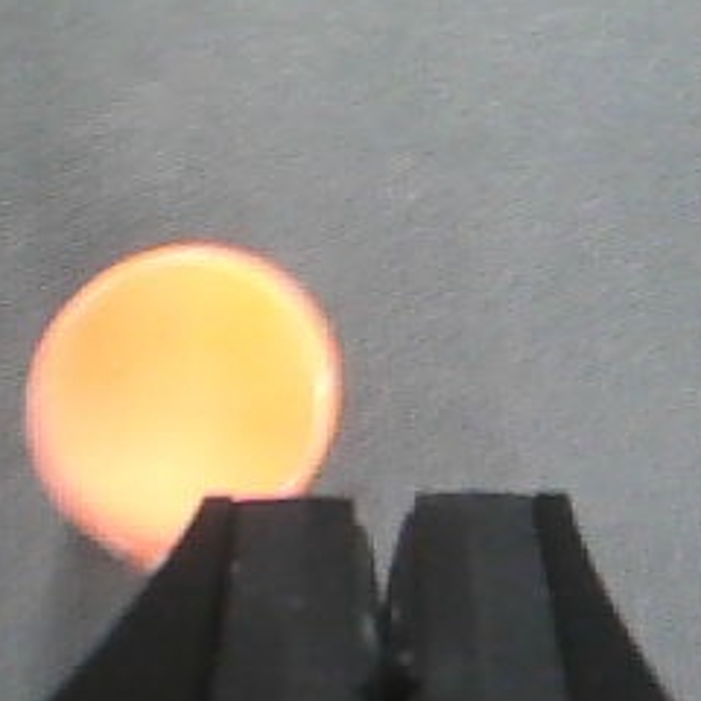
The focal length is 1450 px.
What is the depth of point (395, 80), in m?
0.310
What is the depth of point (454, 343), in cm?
29.3
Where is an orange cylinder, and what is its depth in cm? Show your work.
Position in the image: (182, 392)
Edges: (33, 465), (326, 319)
Size in the image = √((326 - 33)² + (465 - 319)²) = 327 px
Real size ≈ 4.8 cm
Distance from the camera = focal length × real size / size in the image = 1450 × 4.8 / 327 = 21.3 cm
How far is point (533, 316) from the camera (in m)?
0.296
